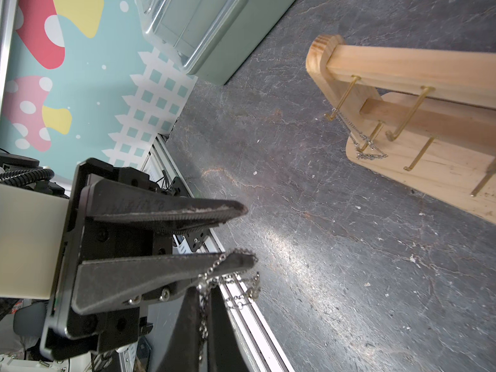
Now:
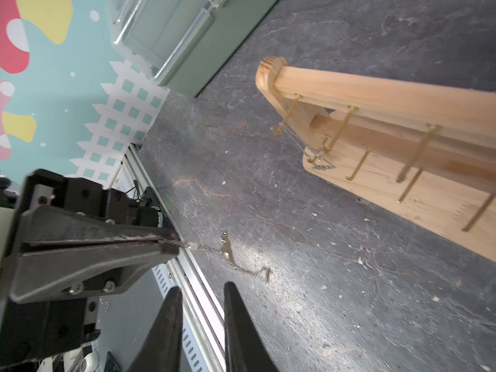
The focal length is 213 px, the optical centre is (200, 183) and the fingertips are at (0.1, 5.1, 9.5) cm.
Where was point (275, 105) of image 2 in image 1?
[324, 90]
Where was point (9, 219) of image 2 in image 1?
[65, 209]
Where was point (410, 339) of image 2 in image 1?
[473, 346]
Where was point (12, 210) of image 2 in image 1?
[67, 200]
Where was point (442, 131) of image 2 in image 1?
out of view
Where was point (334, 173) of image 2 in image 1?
[384, 162]
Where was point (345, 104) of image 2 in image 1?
[418, 84]
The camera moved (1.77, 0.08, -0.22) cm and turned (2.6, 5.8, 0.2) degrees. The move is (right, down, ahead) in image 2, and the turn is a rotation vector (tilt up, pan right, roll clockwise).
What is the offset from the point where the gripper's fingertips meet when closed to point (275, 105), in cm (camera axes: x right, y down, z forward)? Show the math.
Match in image 1: (324, 90)
Lens distortion: small
Corrected for the turn = (324, 90) rotated by (-2.6, -5.8, -0.2) degrees = (294, 105)
Parallax in x = 294 − 275 = 19 px
Pixels from centre = 294 − 200 = 94 px
Depth = (focal length × move right − pixels from centre × move ahead) ÷ parallax = (213 × 1.77 − 94 × (-0.22)) ÷ 19 = (377.01 − (-20.68)) ÷ 19 = 397.69 ÷ 19 = 20.9 cm
Right of the camera ≈ 7.3 cm
Down from the camera ≈ -7.1 cm
Offset = (right, down, depth) − fingertips = (7.3, -7.1, 20.9) − (0.1, 5.1, 9.5) = (7.2, -12.2, 11.4) cm
Would the fingertips close on that exact spot? no
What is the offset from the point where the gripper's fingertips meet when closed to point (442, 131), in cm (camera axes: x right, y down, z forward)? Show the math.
Match in image 1: out of view, so can't triangulate
Depth ≈ 11.4 cm
Right of the camera ≈ 13.0 cm
Down from the camera ≈ -2.6 cm
Offset = (right, down, depth) − fingertips = (13.0, -2.6, 11.4) − (0.1, 5.1, 9.5) = (12.9, -7.7, 1.9) cm
Would the fingertips close on that exact spot? no
